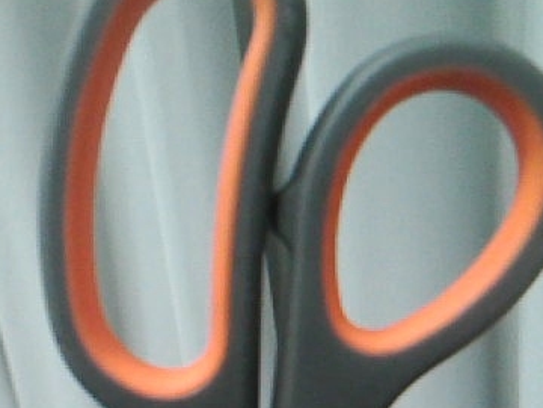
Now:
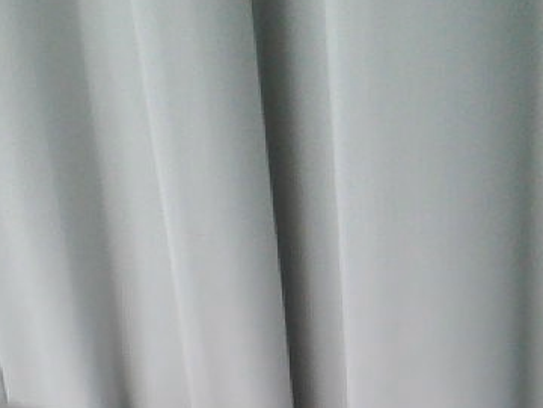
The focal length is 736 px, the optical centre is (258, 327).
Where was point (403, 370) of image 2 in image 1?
hidden
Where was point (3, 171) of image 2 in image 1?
[16, 217]
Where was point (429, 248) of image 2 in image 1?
[403, 289]
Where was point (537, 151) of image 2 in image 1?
[498, 200]
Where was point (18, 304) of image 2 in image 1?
[31, 338]
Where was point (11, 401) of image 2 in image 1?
out of view
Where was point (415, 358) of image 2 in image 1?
hidden
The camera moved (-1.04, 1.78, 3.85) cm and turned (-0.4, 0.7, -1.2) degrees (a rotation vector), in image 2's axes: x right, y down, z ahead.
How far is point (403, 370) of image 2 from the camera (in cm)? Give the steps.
In image 1: hidden, so can't triangulate
Depth by eye ≈ 41.1 cm
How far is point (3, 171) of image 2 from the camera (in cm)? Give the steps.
In image 1: (16, 217)
Lens distortion: small
Corrected for the turn = (16, 217) rotated by (0.4, -0.7, 1.2) degrees = (8, 206)
Disparity in y = 206 − 171 = 35 px
Pixels from centre = 206 − 327 = -121 px
Depth = (focal length × move down − pixels from centre × move ahead) / disparity = (736 × 1.78 − (-121) × 3.85) / 35 = (1310.08 − (-465.85)) / 35 = 1775.93 / 35 = 50.7 cm
